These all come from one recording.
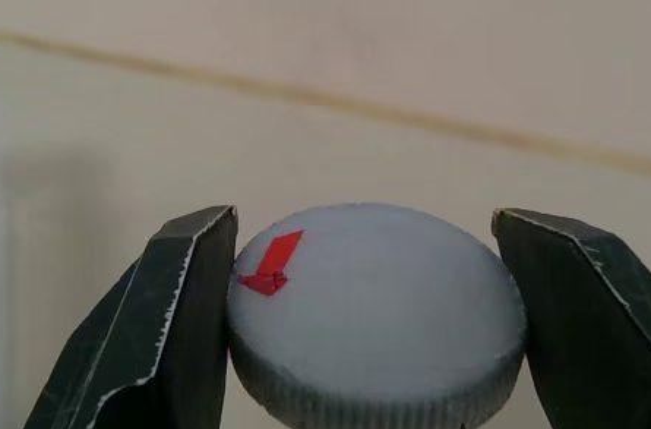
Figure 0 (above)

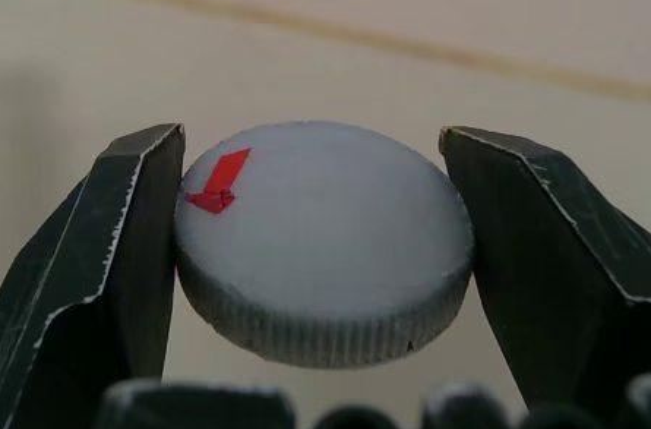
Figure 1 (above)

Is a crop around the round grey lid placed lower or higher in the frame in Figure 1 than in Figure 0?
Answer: higher
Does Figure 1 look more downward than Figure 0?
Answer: yes
